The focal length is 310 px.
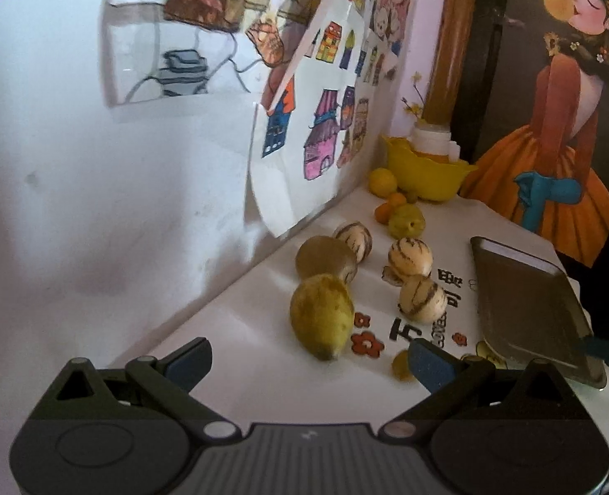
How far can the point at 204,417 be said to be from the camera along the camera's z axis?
2.43 inches

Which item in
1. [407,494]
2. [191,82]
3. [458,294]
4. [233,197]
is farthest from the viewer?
[458,294]

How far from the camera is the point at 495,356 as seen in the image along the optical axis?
256 mm

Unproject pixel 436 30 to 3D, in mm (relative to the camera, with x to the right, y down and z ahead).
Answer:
(315, -535, 560)

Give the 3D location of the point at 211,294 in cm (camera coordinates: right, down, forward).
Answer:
(-8.5, 4.2, 27.0)

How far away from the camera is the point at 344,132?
394mm

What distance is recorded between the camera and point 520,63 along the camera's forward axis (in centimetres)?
62.9

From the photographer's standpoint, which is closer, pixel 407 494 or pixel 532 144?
pixel 407 494

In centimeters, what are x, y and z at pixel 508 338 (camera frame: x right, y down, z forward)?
(23.3, 10.0, 28.2)

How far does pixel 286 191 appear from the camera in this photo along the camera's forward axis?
1.004 ft

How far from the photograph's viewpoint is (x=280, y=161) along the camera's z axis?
292mm

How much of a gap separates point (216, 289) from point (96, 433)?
9.11 inches

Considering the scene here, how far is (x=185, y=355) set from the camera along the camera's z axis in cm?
10.4

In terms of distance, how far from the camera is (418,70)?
0.625 m

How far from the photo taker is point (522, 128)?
0.716m

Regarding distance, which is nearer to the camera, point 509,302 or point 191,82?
point 191,82

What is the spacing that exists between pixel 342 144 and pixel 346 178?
0.099 m

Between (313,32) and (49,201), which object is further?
(313,32)

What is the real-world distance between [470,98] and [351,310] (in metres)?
0.874

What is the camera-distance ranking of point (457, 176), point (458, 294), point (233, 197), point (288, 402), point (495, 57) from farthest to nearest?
point (495, 57) → point (457, 176) → point (458, 294) → point (233, 197) → point (288, 402)

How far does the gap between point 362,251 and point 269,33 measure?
9.67 inches

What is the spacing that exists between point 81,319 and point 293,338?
6.43 inches

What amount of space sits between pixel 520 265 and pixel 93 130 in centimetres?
58.1
